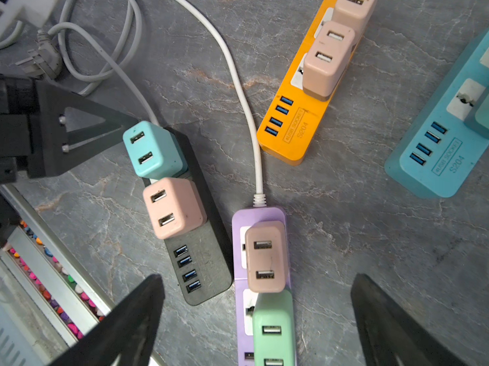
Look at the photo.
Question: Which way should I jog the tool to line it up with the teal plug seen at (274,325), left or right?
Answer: right

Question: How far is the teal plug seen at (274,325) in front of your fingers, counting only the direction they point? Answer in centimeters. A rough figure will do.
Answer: 2 centimeters

